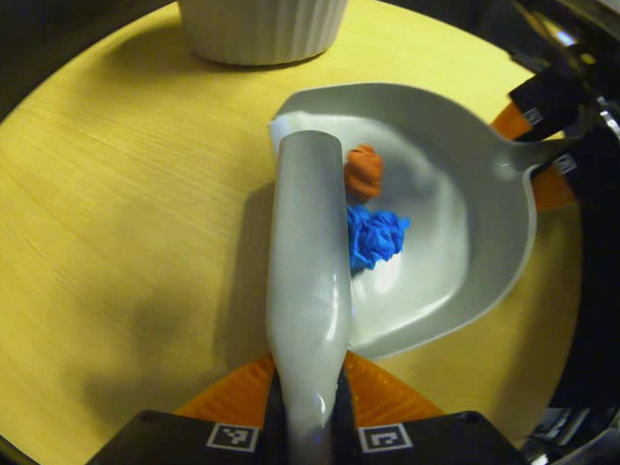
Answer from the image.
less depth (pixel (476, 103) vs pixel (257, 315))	Pixel (257, 315)
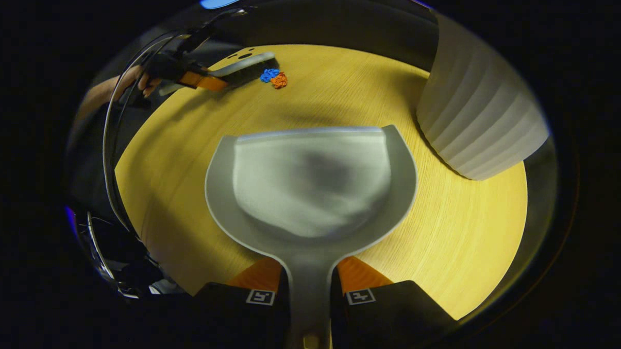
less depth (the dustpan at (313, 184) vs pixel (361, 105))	The dustpan at (313, 184)
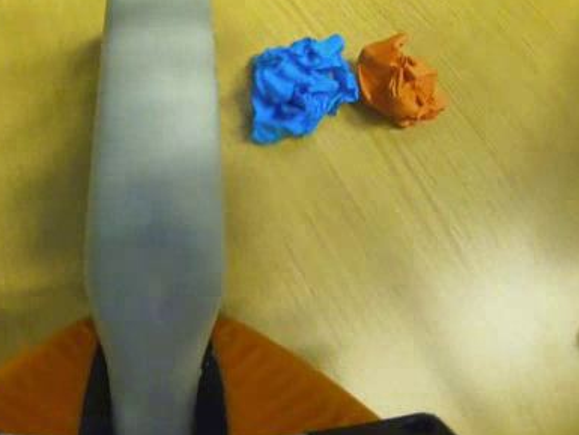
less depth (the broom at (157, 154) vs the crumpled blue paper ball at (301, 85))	The broom
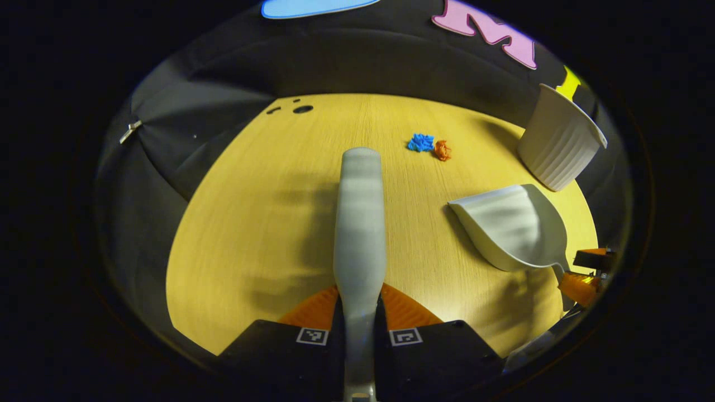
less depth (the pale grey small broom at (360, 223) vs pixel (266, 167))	The pale grey small broom at (360, 223)
